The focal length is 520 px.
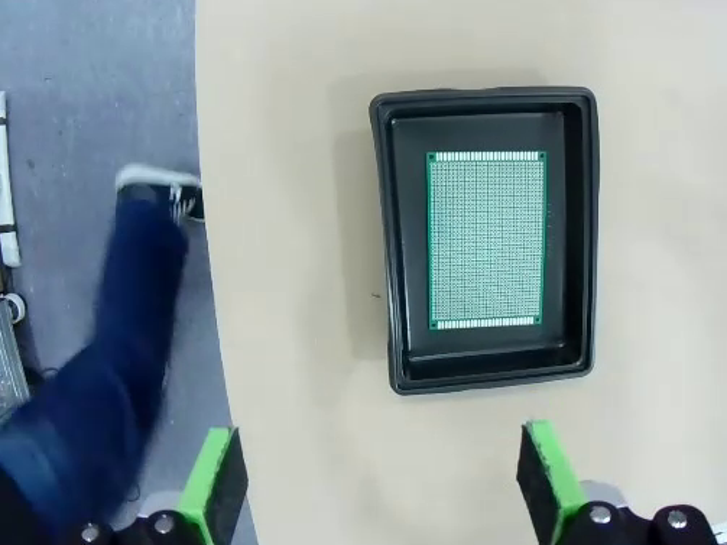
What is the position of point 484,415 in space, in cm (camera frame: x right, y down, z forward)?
(9.0, 10.7, 37.1)

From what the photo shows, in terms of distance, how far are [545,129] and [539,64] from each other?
0.044m

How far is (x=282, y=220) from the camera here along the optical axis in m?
0.338

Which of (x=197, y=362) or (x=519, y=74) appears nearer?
(x=519, y=74)

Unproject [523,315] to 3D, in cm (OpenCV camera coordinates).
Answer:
(11.1, 3.0, 34.8)

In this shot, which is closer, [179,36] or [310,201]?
[310,201]

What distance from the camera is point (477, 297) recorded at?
0.346 m

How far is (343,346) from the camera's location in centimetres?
35.9

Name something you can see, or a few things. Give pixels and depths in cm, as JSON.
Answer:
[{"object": "green board", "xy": [484, 242], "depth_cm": 33.6}, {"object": "black tray", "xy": [389, 255], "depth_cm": 30.8}]

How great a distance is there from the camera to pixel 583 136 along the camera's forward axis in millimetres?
293

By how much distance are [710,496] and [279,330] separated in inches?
17.18

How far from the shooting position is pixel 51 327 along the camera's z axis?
132.1 cm

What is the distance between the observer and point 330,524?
40.1 centimetres

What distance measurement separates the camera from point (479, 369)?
343mm

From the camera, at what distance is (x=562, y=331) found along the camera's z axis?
348 mm

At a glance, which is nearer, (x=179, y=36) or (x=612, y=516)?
(x=612, y=516)

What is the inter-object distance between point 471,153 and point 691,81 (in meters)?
0.178

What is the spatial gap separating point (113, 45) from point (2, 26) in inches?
16.22
